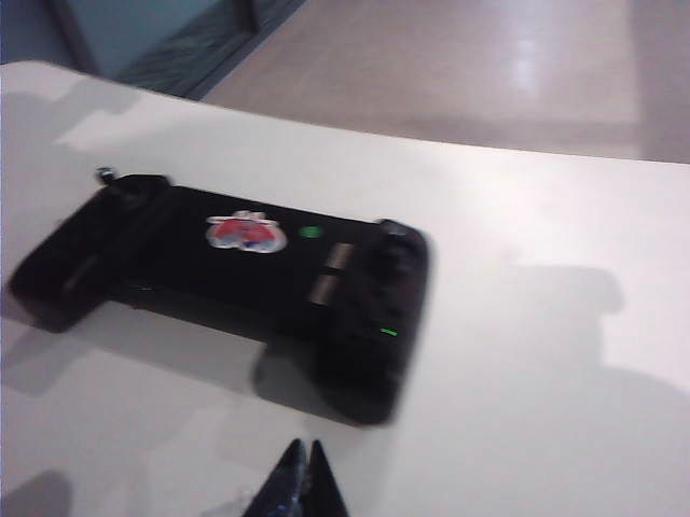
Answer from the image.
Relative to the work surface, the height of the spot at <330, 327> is 38 millimetres.
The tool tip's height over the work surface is 128 millimetres.
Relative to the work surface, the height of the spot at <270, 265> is 28 millimetres.
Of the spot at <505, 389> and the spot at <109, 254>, the spot at <109, 254> is higher.
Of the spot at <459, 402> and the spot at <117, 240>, the spot at <117, 240> is higher.
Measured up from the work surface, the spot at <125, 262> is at 31 millimetres.
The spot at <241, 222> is 28 millimetres above the work surface.
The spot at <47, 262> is 41 millimetres above the work surface.
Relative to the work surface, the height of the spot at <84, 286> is 30 millimetres.
